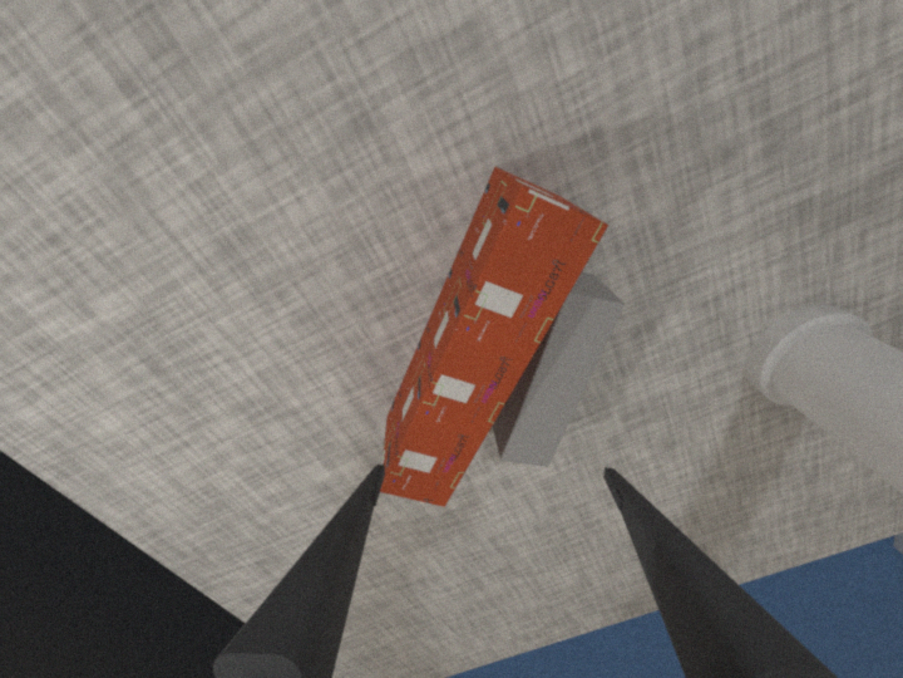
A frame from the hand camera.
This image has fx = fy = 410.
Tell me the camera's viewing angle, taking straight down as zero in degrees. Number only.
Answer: 29
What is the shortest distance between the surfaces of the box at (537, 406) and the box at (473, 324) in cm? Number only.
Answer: 1.2
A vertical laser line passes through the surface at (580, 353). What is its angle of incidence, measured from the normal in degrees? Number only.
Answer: 0
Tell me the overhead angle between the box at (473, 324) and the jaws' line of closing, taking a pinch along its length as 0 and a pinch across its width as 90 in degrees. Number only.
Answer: 66
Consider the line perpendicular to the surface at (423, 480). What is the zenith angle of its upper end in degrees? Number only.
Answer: 0
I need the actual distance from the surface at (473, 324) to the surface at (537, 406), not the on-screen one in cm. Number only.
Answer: 10.0
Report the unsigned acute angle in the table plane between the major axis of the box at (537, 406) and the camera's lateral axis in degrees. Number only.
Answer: 76
